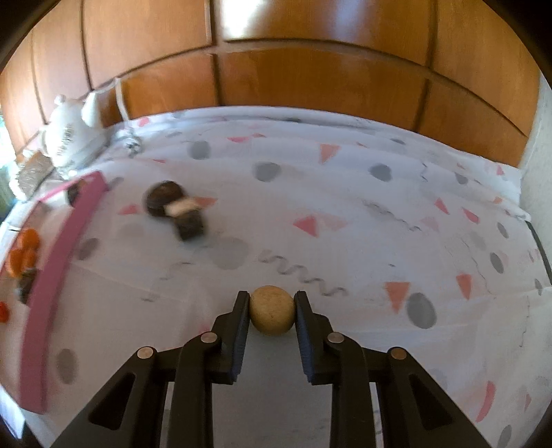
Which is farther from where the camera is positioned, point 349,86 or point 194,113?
point 194,113

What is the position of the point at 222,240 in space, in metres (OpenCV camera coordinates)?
(-0.039, 0.000, 0.168)

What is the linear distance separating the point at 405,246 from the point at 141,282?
0.222 metres

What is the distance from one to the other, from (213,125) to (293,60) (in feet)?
0.598

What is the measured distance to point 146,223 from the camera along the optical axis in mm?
178

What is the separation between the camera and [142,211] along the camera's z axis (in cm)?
18.8

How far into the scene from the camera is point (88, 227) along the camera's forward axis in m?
0.175

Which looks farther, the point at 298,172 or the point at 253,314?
the point at 298,172

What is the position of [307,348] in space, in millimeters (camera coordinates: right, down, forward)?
(15, 44, 77)

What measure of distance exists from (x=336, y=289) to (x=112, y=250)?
0.194 meters

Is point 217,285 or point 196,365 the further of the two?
point 217,285

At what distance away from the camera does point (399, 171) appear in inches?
8.60

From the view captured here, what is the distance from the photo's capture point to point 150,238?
0.546ft

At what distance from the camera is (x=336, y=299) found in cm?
13.4

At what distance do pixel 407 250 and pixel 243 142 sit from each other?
0.212 m

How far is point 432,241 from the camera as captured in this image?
0.164 metres

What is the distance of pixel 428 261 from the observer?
0.150 metres

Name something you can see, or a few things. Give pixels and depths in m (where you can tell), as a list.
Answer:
- tray (59,272)
- dark round fruit (162,202): 0.173 m
- small tan round fruit (272,314): 0.102 m
